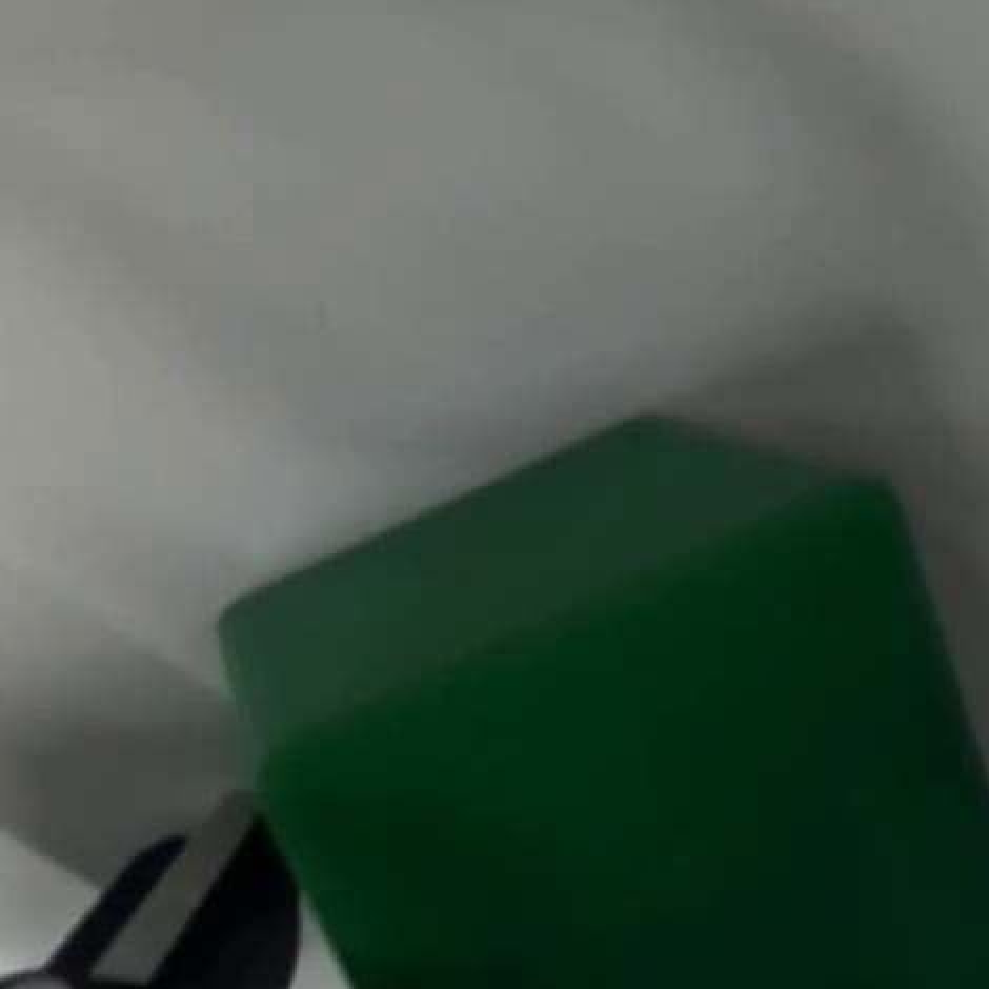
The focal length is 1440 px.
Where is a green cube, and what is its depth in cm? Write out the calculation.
Pixel: (626, 792)
Edges: (320, 920), (962, 709)
Apparent span = sqrt((962 - 320)**2 + (920 - 709)**2) = 676 px
Physical span ~ 5.7 cm
Distance = focal length * physical span / apparent span = 1440 * 5.7 / 676 = 12.1 cm
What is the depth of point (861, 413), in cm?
15.2
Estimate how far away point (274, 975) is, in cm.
14.1
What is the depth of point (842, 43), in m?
0.143
